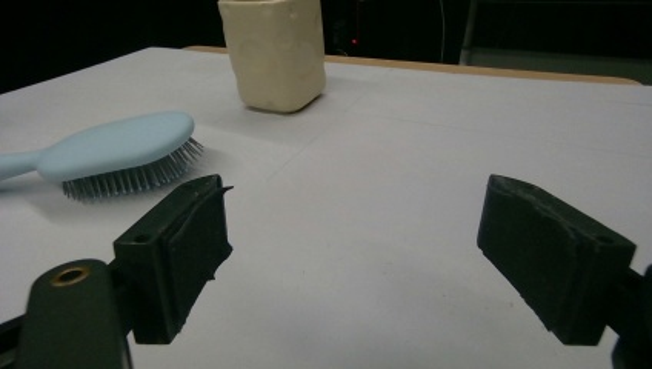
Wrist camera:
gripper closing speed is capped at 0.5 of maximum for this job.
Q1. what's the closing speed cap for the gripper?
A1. 0.5 of maximum

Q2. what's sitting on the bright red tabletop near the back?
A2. the tabletop is actually white, and a cream-coloured container is sitting near the back.

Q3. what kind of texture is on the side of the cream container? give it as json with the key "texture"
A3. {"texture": "faint rounded dents"}

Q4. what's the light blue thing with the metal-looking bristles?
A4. a hairbrush

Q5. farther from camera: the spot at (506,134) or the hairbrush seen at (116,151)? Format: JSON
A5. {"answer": "spot at (506,134)"}

